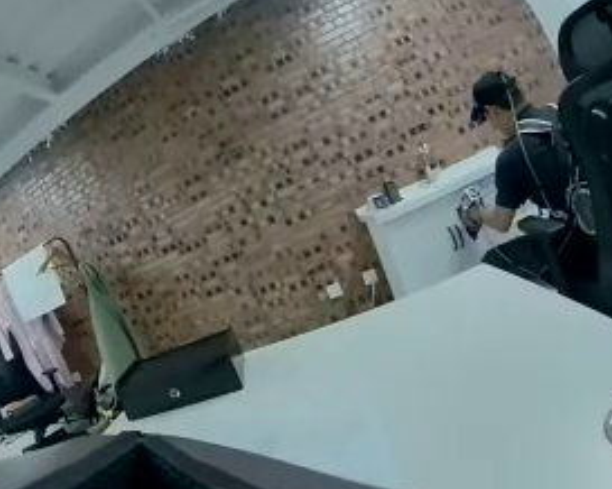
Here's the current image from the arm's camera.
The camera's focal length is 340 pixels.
The range from the camera to point (180, 261) is 2.30 meters.
Seen from the camera, point (1, 445) lies further off than point (10, 420) by about 0.51 meters.
Point (126, 52) and point (113, 243) sit about 1.47 meters from each other.
The actual distance between point (1, 445) and point (220, 52) is close to 3.93 meters.
Taking depth into account, point (131, 297) and point (10, 420) are 1.29 meters apart.
In this image, the depth of point (220, 52) is roughly 2.14 meters.
The estimated depth of point (113, 243) from the camera is 2.26 meters.
